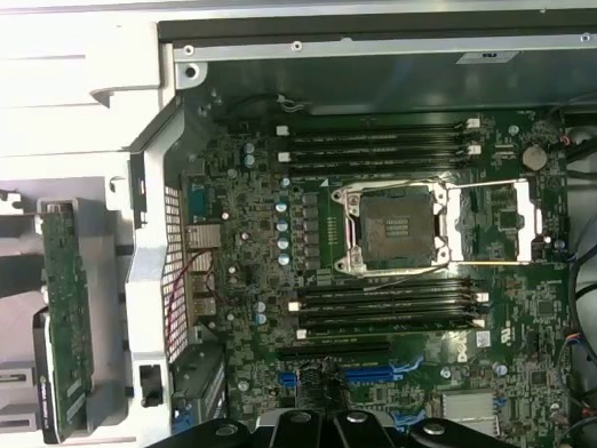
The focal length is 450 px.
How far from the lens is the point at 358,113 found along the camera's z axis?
0.36m

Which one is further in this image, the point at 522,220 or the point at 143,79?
the point at 522,220

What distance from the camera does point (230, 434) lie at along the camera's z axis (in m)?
0.10

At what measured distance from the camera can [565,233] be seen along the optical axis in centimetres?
36.4

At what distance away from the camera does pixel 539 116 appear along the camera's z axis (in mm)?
366

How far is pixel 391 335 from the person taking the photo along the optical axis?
0.36m

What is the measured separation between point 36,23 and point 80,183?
0.448 ft

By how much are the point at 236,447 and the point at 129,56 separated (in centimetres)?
17.9

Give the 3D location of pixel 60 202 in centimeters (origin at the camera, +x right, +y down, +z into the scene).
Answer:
(-16.6, -1.5, 31.4)

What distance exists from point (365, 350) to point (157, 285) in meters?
0.20

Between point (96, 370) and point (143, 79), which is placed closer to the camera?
point (143, 79)

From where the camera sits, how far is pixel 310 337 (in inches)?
13.99

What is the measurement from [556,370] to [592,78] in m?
0.23

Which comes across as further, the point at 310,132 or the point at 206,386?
the point at 310,132

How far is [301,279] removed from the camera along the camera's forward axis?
357 millimetres

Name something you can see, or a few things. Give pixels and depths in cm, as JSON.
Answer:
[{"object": "CPU socket", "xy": [395, 224], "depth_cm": 35.8}, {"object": "gpu", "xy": [64, 322], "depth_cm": 30.6}, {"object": "motherboard", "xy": [395, 287], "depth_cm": 35.8}]

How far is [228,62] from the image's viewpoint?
21.3 cm

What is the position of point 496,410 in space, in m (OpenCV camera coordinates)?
(0.162, 0.152, 0.356)
